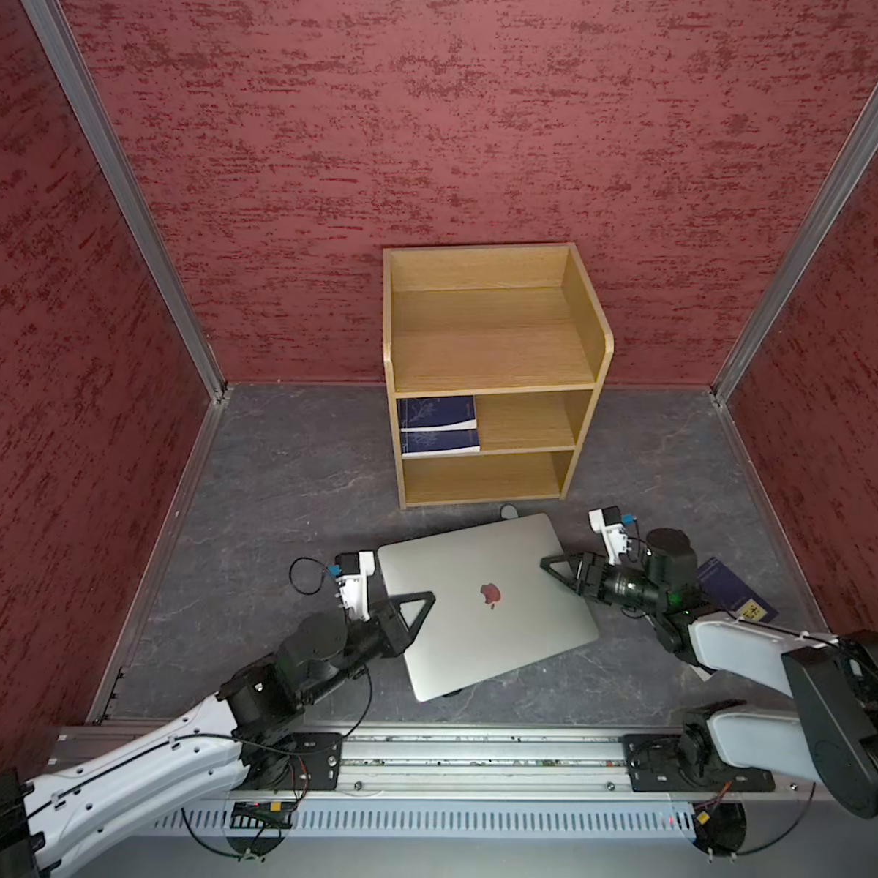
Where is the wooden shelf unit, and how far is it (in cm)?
(496, 355), 82.8 cm
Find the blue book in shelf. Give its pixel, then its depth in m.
(428, 426), 0.903 m
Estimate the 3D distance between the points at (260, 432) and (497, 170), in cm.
70.8
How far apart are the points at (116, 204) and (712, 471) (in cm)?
121.9
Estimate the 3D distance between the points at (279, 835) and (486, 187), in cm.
101.4
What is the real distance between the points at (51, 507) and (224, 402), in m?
0.510
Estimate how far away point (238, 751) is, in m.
0.566
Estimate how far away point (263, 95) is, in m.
0.798
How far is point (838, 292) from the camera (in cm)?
91.5
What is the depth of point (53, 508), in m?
0.757
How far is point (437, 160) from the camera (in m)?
0.867
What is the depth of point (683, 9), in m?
0.717
